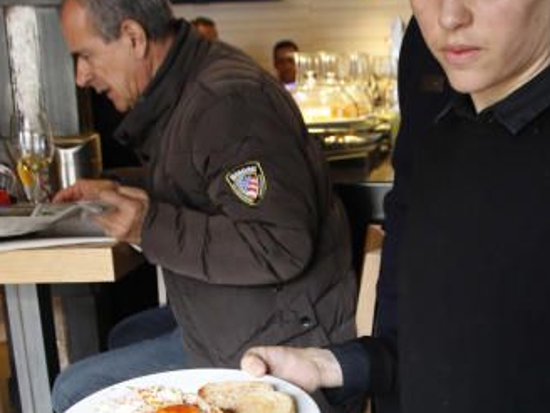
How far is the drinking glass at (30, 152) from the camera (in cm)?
262.5
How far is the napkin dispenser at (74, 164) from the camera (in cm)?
278.1
